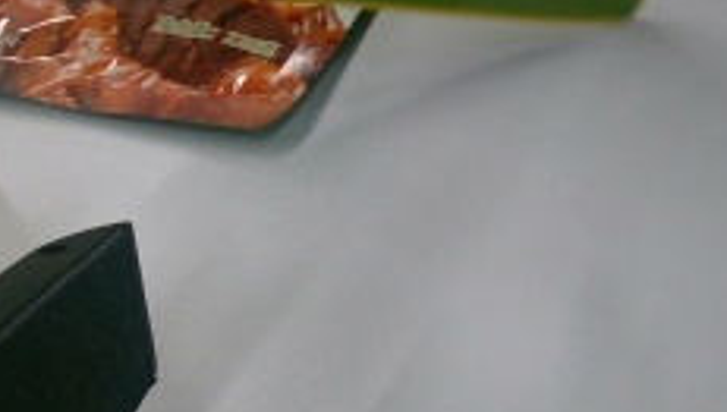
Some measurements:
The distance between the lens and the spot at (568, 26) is 218 mm.
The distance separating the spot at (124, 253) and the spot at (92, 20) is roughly 174 mm.
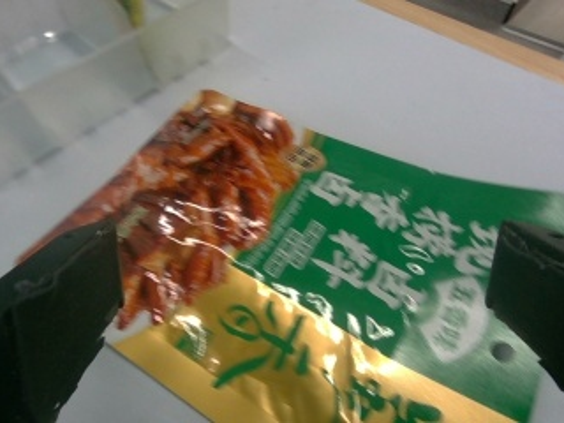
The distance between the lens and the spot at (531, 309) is 77 mm.
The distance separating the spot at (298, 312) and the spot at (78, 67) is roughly 181 mm.
